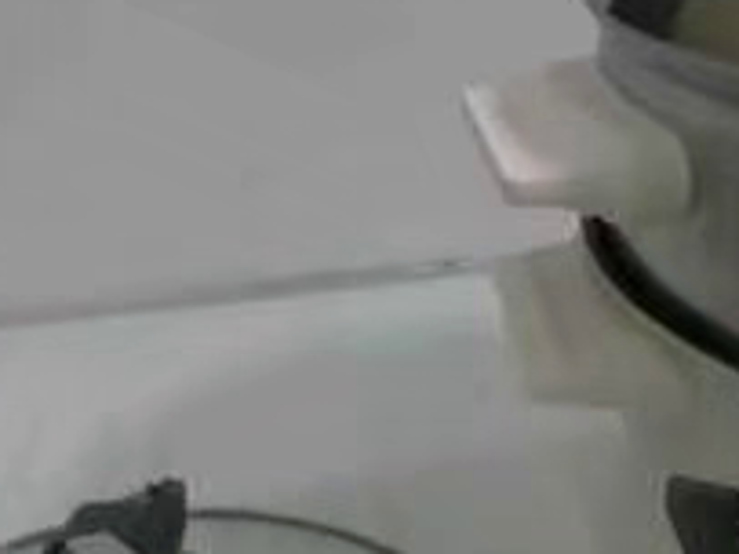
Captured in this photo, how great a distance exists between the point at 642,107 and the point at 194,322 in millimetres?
403

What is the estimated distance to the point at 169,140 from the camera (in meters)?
0.66

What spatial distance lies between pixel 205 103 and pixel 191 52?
0.03 metres

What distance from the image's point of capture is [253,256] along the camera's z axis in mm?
688

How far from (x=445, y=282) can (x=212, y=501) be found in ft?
0.72

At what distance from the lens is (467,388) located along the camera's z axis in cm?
57.5

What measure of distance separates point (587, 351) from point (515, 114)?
0.221ft

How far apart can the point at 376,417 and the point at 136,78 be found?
229 millimetres

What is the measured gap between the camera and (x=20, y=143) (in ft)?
2.14

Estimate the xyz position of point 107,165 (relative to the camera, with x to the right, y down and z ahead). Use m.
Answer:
(-0.145, -0.062, 0.661)

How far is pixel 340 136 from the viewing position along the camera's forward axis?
2.166 ft

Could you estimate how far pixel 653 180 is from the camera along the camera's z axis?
0.29 meters

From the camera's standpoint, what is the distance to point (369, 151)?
66.5 centimetres

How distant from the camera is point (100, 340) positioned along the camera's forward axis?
65.4 centimetres

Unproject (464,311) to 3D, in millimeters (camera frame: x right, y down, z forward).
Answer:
(50, 18, 644)

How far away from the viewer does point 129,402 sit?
23.24 inches

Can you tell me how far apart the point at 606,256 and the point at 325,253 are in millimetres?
363

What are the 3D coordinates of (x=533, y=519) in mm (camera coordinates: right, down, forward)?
(65, 95, 480)
